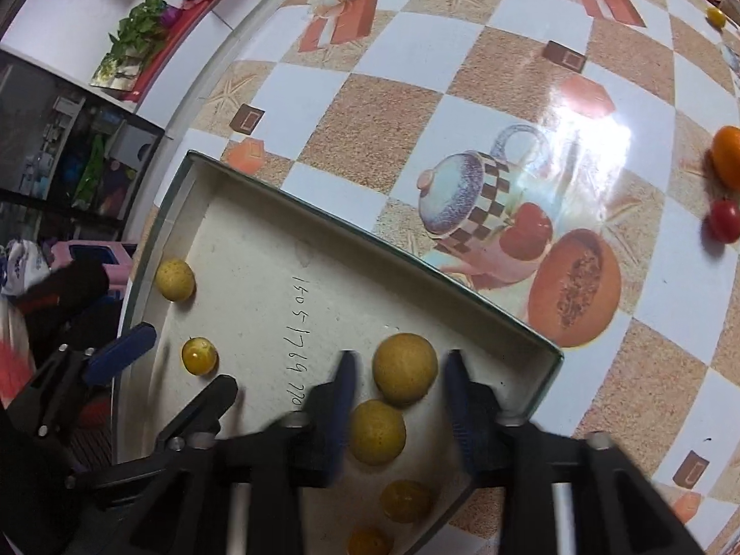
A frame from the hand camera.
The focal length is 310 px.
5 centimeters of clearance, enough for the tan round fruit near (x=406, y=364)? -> yes
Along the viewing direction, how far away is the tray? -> approximately 15.2 centimeters
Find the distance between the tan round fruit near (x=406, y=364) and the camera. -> approximately 11.0 centimeters
